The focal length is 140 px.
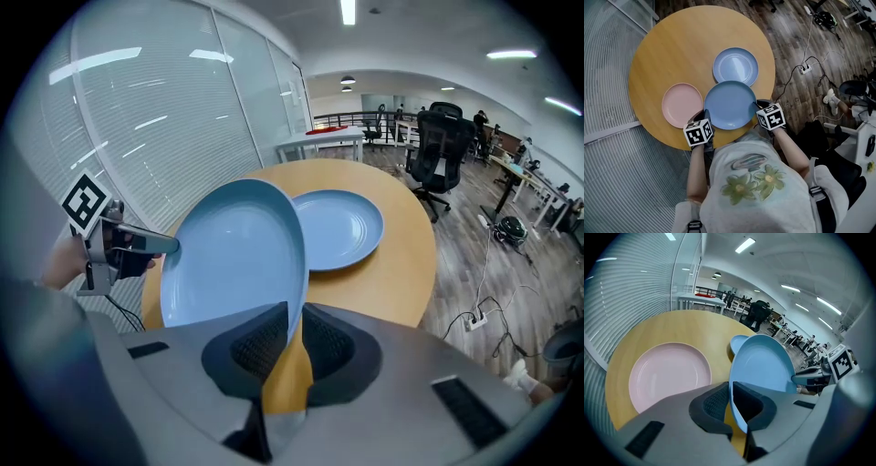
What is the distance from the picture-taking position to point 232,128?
900 millimetres

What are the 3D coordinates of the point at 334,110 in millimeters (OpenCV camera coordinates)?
(1365, -4177, 3605)

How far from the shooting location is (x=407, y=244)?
23.0 centimetres

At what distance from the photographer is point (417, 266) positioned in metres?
0.191

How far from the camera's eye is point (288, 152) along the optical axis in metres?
1.959

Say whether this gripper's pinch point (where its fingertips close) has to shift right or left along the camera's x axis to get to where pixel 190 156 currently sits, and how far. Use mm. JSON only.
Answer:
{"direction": "left", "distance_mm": 609}

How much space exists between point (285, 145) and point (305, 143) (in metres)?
0.250

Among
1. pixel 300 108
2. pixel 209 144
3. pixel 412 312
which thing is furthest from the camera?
pixel 300 108

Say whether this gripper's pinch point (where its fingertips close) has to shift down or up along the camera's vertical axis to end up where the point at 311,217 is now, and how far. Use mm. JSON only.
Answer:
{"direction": "up", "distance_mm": 94}

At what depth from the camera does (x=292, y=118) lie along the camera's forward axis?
6.339 feet

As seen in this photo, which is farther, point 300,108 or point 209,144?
point 300,108

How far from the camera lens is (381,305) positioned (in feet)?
0.555

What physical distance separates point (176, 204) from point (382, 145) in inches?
187.32

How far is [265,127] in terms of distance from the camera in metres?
1.300

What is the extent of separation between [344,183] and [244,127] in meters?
1.137

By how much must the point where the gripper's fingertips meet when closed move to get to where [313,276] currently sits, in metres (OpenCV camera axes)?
(0.042, 0.020, 0.129)

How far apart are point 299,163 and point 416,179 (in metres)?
1.232

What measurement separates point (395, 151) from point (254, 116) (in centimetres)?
355.7

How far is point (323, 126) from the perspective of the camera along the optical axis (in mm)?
3659

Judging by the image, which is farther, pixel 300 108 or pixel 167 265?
pixel 300 108

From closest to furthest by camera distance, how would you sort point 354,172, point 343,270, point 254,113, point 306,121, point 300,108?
point 343,270
point 354,172
point 254,113
point 300,108
point 306,121

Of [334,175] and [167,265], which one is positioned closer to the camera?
[167,265]

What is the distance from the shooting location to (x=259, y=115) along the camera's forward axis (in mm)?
1160

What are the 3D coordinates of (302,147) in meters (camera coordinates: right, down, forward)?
(0.161, -1.595, 2.283)

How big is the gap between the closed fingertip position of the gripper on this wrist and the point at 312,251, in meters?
0.168

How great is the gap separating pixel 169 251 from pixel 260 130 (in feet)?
5.037

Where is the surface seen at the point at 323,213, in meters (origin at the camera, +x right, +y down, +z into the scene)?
(0.075, -0.053, 0.339)
